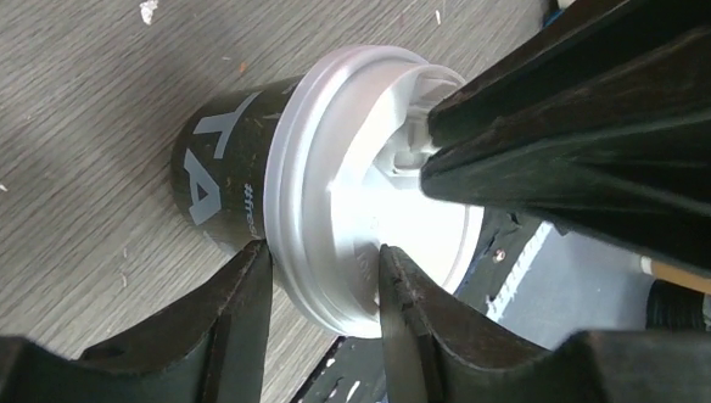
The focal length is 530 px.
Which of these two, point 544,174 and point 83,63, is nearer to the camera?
point 544,174

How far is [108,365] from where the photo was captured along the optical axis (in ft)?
0.216

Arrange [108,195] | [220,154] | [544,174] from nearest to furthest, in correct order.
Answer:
[544,174] < [220,154] < [108,195]

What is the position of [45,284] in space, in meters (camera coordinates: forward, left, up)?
(0.182, 0.110, -0.030)

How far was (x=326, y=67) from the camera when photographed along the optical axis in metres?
0.140

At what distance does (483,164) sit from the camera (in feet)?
0.425

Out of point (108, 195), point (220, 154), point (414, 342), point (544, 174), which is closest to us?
point (414, 342)

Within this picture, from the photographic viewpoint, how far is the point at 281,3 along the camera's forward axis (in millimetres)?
238

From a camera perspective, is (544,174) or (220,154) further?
(220,154)

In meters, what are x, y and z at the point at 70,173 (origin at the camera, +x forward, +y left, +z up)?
(0.183, 0.102, 0.010)

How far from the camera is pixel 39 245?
0.586ft

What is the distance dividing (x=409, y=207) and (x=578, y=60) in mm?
60

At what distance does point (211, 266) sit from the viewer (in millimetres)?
230

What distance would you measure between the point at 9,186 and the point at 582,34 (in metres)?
0.177

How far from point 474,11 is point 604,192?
0.250m

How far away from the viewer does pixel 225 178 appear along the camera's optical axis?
170 mm

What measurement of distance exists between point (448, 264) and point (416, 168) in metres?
0.041

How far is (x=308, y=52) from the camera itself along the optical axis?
254 millimetres

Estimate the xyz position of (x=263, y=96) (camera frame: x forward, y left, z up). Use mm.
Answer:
(171, 30, 34)

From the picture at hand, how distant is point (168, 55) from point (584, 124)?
0.159m

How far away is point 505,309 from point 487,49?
203 mm

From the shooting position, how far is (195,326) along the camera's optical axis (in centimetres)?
8.4

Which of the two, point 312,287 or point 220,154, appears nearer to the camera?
point 312,287
